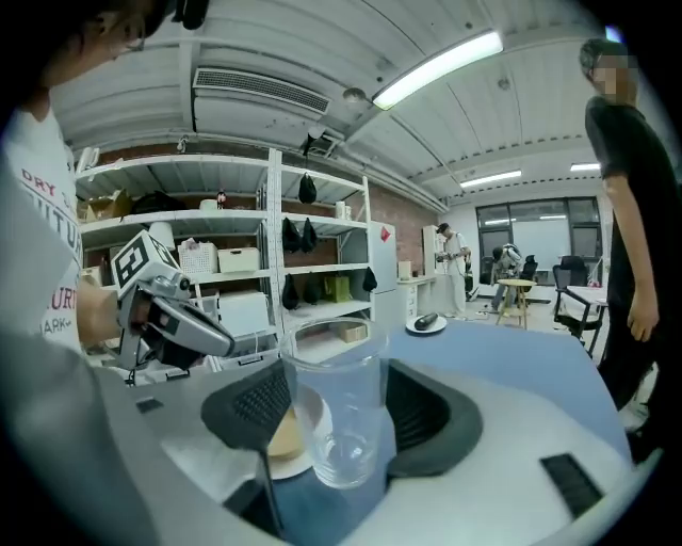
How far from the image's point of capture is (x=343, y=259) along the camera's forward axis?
6.705ft

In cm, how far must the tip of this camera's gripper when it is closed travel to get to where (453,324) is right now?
57.3

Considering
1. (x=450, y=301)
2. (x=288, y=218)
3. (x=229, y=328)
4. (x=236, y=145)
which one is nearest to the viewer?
(x=229, y=328)

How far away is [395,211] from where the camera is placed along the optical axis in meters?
2.907

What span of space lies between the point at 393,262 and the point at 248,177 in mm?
1805

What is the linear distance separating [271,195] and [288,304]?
0.810m

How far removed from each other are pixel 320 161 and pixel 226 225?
1537mm

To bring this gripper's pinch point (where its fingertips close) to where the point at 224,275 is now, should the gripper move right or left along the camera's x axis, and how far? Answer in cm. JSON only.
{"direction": "left", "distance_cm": 73.4}

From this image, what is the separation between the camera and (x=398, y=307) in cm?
212.4

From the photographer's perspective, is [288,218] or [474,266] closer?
[288,218]

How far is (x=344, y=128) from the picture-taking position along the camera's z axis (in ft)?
5.485

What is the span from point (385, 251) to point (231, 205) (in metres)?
1.749

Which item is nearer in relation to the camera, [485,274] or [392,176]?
[392,176]

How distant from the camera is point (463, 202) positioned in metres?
3.622

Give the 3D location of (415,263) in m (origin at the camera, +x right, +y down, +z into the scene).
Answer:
(1.652, -0.304, 3.368)

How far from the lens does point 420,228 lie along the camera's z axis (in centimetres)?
352.0

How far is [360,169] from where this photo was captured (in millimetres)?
2062

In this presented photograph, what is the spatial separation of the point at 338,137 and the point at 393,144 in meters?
0.965

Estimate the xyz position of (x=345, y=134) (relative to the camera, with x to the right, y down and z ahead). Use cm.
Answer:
(6.4, -186.9, 168.7)

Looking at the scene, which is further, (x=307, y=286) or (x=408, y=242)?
(x=408, y=242)

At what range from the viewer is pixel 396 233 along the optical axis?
115.24 inches

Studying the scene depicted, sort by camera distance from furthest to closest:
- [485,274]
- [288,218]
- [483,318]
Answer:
[485,274]
[483,318]
[288,218]

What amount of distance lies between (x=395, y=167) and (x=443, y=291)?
2.560 meters

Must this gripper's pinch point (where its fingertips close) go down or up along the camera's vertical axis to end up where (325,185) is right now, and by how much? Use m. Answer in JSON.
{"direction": "up", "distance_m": 0.973}

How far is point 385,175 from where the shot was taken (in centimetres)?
233.8

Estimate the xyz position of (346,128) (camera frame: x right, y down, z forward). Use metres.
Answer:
(0.079, -1.965, 1.658)

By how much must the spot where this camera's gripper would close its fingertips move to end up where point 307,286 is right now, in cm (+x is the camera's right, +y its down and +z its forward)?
(-25.3, 1.5, 111.7)
